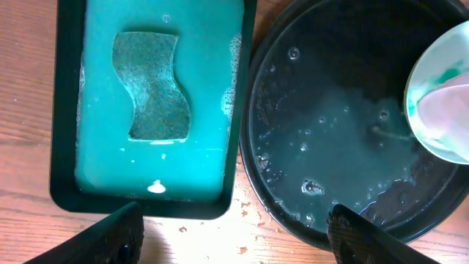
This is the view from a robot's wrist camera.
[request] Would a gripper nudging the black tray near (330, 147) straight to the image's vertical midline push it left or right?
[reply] left
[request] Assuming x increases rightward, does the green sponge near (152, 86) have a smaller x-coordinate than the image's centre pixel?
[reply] yes
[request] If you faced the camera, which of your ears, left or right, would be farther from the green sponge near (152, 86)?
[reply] left
